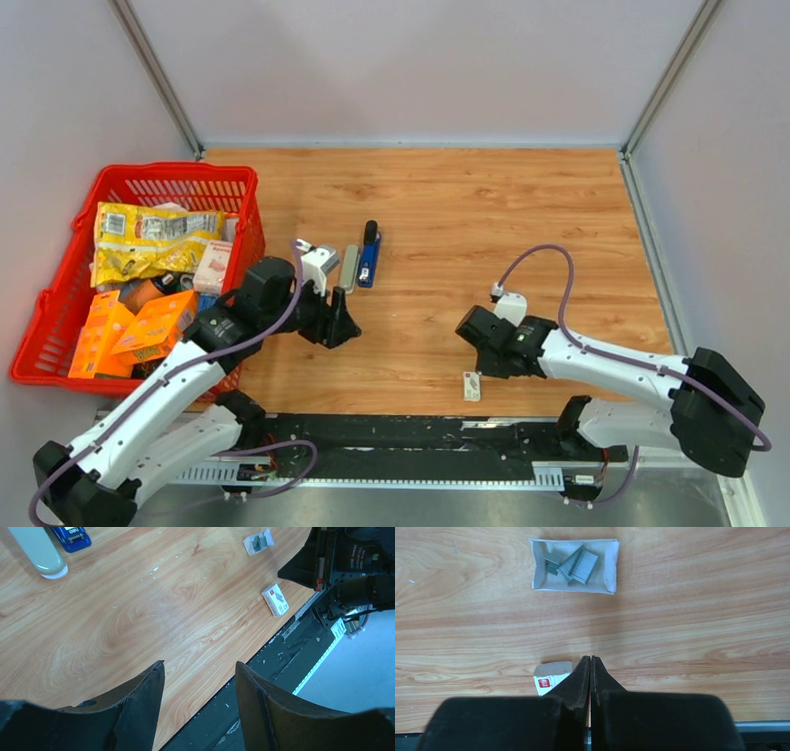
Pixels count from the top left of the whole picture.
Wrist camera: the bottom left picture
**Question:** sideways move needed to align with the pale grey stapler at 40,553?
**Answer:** left by 16.2 centimetres

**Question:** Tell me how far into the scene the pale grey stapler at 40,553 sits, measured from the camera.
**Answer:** 20.0 centimetres

